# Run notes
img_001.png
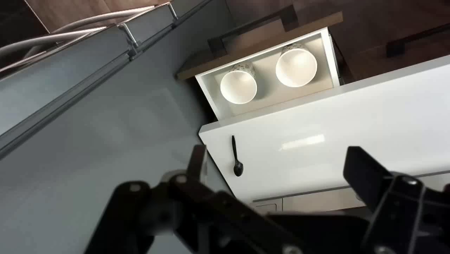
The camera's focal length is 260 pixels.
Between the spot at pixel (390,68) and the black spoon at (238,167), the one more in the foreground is the spot at pixel (390,68).
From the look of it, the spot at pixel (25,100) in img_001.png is 31.2 cm from the camera.
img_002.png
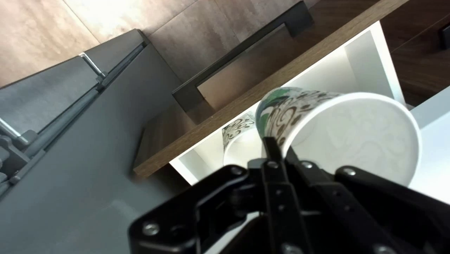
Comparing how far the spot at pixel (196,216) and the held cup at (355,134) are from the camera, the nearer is the spot at pixel (196,216).
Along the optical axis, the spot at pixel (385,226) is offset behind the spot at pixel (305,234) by 3.0 cm.
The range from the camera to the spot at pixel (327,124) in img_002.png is 20.6 cm.
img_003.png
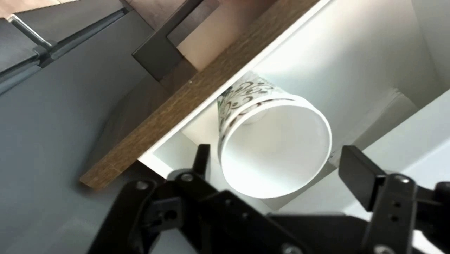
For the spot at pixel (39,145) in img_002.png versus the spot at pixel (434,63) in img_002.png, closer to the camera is the spot at pixel (39,145) in img_002.png.
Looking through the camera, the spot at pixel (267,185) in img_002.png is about 10.3 cm away.
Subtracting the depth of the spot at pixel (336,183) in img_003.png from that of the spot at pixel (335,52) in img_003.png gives 6.8 cm.
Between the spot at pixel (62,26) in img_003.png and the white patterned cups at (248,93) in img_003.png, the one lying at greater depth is the spot at pixel (62,26) in img_003.png.
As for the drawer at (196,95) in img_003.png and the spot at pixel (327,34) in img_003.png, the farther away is the spot at pixel (327,34) in img_003.png.
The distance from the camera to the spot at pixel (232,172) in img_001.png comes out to 72.8 cm.
